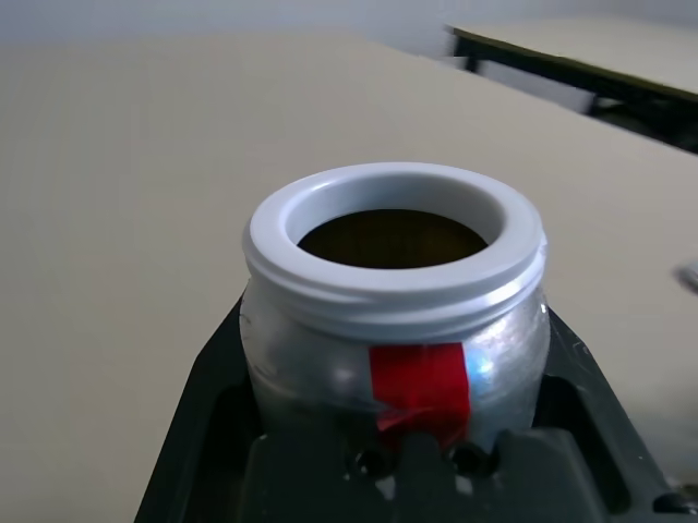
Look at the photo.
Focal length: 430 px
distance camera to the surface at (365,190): 101mm.
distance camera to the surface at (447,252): 102mm.
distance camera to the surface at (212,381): 82mm.
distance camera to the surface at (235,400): 81mm.
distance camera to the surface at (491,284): 69mm.
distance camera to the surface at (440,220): 101mm.
